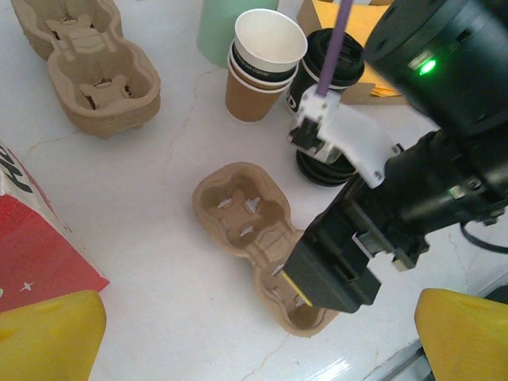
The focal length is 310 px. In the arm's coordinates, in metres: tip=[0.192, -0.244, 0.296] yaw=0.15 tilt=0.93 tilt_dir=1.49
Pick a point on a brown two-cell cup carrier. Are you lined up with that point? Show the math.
Brown two-cell cup carrier: at (238, 210)
Spot straight below the gripper: (182, 330)
Offset right in the image: about 0.058 m
Offset up in the image: about 0.143 m
Image right, in the arm's axes = (cos(yaw), sin(yaw)) = (cos(0.15), sin(0.15)) = (0.989, 0.149)
Image up, in the arm's axes = (-sin(yaw), cos(yaw)) = (-0.149, 0.989)
Move = offset right * image right + offset up * image up = 0.058 * (0.989, 0.149) + 0.143 * (-0.149, 0.989) = (0.036, 0.150) m
Target = tip + move = (0.192, -0.244) + (0.036, 0.150) = (0.228, -0.094) m
Length of the move = sqrt(0.036^2 + 0.150^2) = 0.154 m
Lined up (within 0.02 m)? 0.154 >= 0.02, so no
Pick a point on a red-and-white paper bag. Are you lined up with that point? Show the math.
Red-and-white paper bag: at (36, 238)
Spot straight below the gripper: (182, 330)
Offset right in the image: about -0.088 m
Offset up in the image: about 0.034 m
Image right, in the arm's axes = (cos(yaw), sin(yaw)) = (cos(0.15), sin(0.15)) = (0.989, 0.149)
Image up, in the arm's axes = (-sin(yaw), cos(yaw)) = (-0.149, 0.989)
Move = offset right * image right + offset up * image up = -0.088 * (0.989, 0.149) + 0.034 * (-0.149, 0.989) = (-0.092, 0.021) m
Target = tip + move = (0.192, -0.244) + (-0.092, 0.021) = (0.100, -0.223) m
Length of the move = sqrt((-0.092)^2 + 0.021^2) = 0.094 m
Lined up (within 0.02 m)? 0.094 >= 0.02, so no
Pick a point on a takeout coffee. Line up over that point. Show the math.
Takeout coffee: at (350, 60)
Spot straight below the gripper: (182, 330)
Offset right in the image: about 0.171 m
Offset up in the image: about 0.312 m
Image right, in the arm's axes = (cos(yaw), sin(yaw)) = (cos(0.15), sin(0.15)) = (0.989, 0.149)
Image up, in the arm's axes = (-sin(yaw), cos(yaw)) = (-0.149, 0.989)
Move = offset right * image right + offset up * image up = 0.171 * (0.989, 0.149) + 0.312 * (-0.149, 0.989) = (0.123, 0.334) m
Target = tip + move = (0.192, -0.244) + (0.123, 0.334) = (0.315, 0.090) m
Length of the move = sqrt(0.123^2 + 0.334^2) = 0.356 m
Lined up before moving (within 0.02 m)? 0.356 >= 0.02, so no
